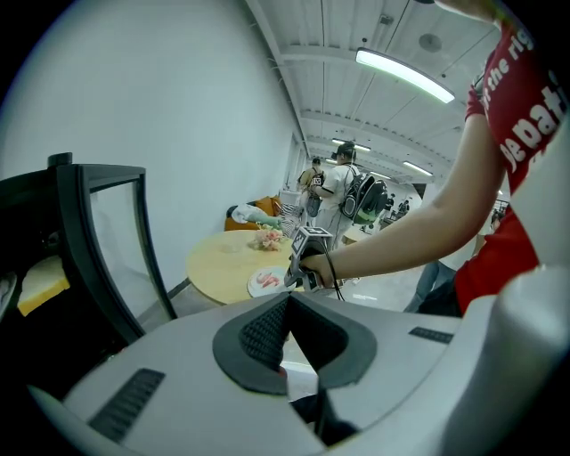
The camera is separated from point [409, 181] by 3.7 m.
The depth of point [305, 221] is 2.8 m.
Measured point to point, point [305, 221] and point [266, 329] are 2.7 m apart.
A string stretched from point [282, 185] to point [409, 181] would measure 4.5 m.
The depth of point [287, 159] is 3.3 m.
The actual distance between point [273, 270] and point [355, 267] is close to 0.3 m.
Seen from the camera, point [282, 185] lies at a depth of 3.6 m.
